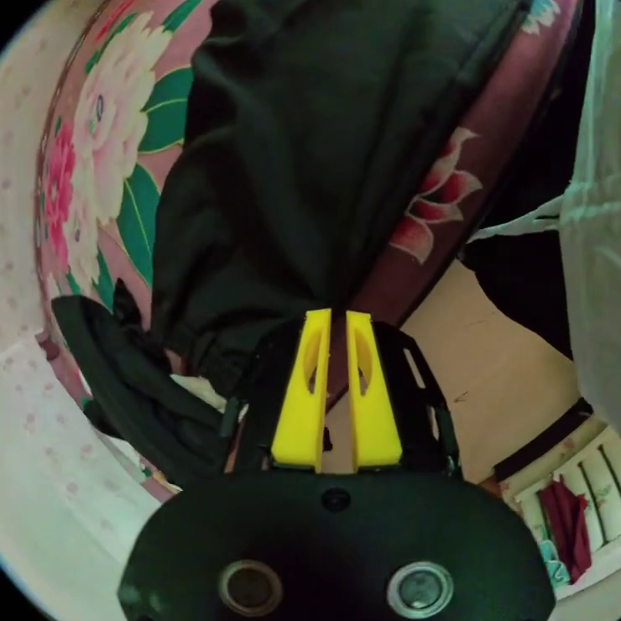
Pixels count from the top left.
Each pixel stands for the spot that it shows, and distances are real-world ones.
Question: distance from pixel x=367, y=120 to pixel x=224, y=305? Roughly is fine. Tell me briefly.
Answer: I'd say 0.21 metres.

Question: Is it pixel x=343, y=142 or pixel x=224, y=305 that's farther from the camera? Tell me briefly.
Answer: It's pixel x=224, y=305.

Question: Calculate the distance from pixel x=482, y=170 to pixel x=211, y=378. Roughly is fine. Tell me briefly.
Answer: Close to 0.35 metres.

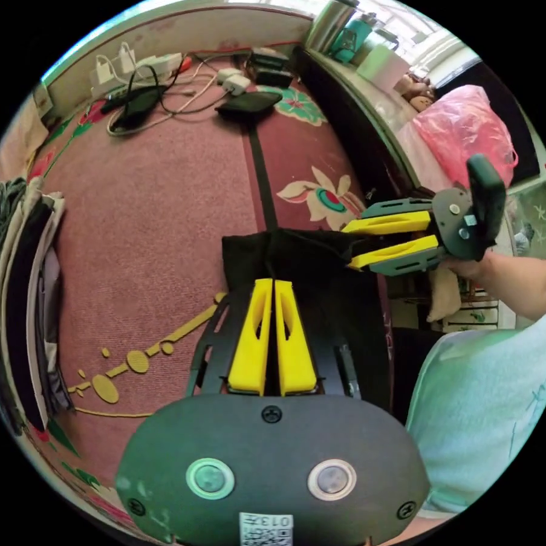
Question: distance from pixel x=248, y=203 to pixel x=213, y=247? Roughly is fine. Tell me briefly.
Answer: I'd say 0.08 metres.

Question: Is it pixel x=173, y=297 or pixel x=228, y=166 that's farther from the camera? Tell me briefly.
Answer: It's pixel x=228, y=166.

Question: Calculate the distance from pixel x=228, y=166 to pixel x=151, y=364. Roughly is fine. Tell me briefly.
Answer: Close to 0.30 metres.

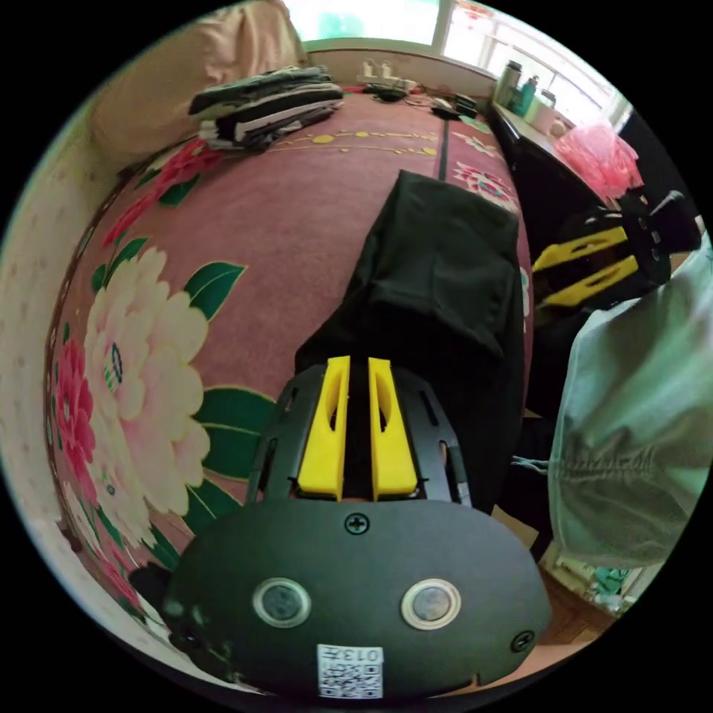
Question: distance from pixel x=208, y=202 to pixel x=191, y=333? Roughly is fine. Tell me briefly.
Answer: I'd say 0.34 metres.

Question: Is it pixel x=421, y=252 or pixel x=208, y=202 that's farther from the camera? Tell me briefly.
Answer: It's pixel x=208, y=202.

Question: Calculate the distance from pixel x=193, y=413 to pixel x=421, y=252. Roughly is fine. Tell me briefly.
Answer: Close to 0.41 metres.

